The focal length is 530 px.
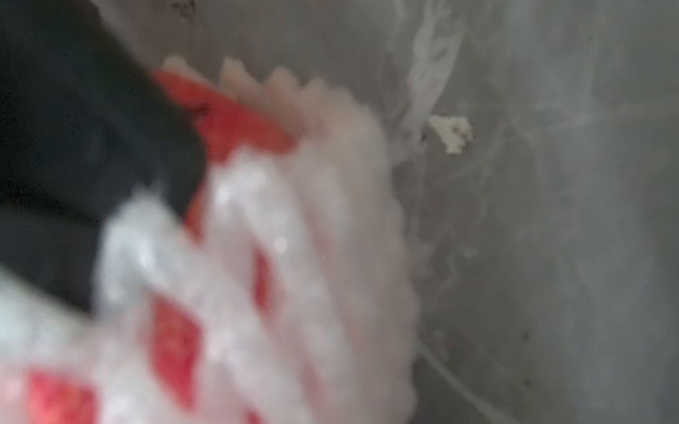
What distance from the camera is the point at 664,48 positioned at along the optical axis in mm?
96

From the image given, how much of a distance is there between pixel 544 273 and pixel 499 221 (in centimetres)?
1.1

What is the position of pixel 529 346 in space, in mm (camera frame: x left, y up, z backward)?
(-32, -22, -98)

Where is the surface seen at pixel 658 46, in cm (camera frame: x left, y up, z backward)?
(-5.2, 2.6, -9.6)

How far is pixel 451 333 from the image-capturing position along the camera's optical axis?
0.323 feet

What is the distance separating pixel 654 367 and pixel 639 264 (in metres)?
0.02

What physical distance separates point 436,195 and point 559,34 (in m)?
0.03

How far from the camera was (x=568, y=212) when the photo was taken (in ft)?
0.32

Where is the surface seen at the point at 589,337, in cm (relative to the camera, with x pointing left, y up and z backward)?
(-4.2, -2.0, -9.7)

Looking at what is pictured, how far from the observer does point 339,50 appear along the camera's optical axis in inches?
3.87

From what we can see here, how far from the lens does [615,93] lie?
0.316 feet

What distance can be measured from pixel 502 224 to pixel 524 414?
3.1 cm

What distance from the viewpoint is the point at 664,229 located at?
9.7 cm

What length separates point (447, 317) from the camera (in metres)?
0.10

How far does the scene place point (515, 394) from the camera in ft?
0.32

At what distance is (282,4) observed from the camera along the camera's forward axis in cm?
9.9
